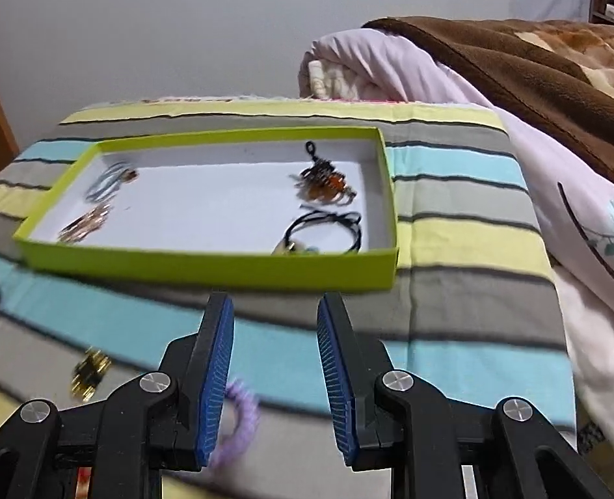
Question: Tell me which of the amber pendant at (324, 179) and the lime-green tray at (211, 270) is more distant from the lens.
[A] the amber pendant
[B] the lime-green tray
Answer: [A] the amber pendant

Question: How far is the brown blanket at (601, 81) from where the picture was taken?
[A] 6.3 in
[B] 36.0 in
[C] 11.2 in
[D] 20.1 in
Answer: [D] 20.1 in

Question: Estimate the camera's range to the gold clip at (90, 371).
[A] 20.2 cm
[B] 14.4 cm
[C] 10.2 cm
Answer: [A] 20.2 cm

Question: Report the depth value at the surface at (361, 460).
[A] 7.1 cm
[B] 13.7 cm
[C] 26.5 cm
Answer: [A] 7.1 cm

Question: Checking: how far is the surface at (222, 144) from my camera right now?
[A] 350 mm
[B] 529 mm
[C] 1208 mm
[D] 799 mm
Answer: [A] 350 mm

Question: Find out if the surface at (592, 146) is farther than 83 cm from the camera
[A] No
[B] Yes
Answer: [A] No

